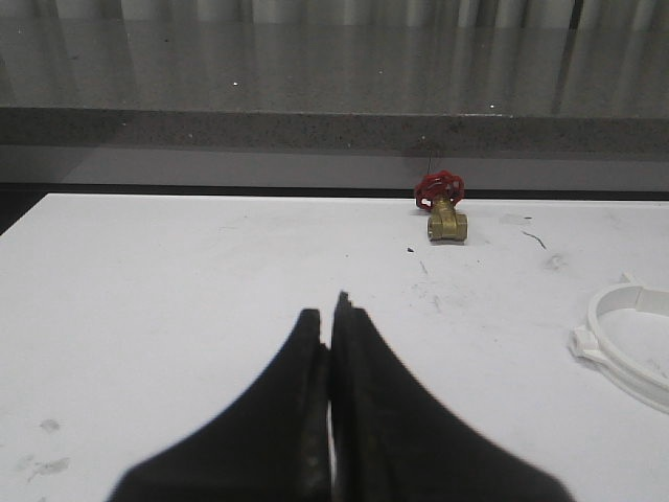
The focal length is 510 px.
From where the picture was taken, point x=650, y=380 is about 318 millimetres away.
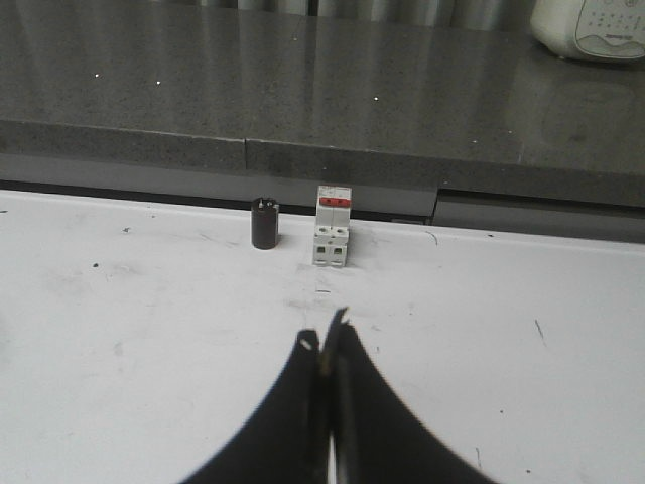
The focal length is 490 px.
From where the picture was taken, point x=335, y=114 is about 629 millimetres away.
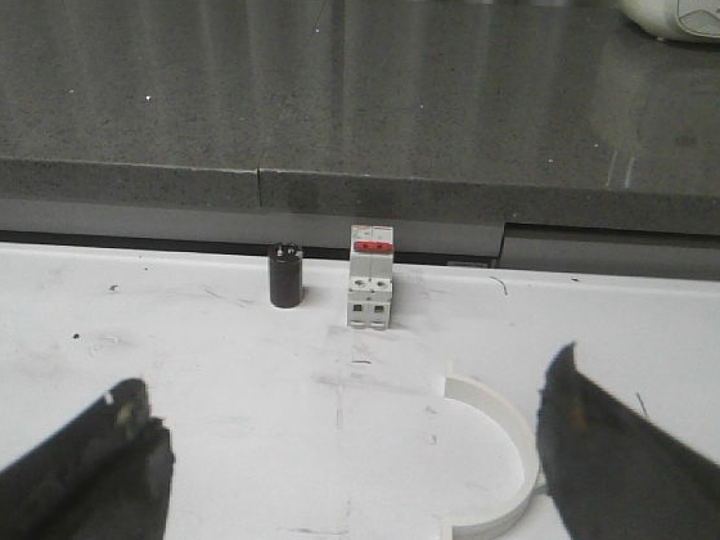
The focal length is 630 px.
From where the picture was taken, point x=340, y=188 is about 563 millimetres away.
